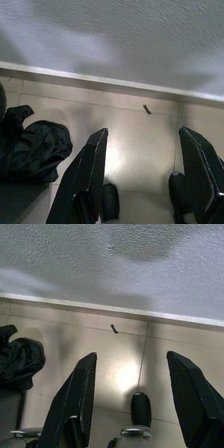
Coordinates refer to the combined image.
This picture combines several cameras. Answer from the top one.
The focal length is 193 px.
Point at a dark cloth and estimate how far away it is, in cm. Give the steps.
Location: (19, 148)
Edge pixels: (19, 105), (19, 182)
Span in the image = 182 − 105 = 77 px
Real span ≈ 24.4 cm
Distance = focal length × real span ÷ span in the image = 193 × 24.4 ÷ 77 = 61.2 cm
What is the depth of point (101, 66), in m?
0.515
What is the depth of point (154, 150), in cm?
69.9
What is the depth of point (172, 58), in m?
0.421
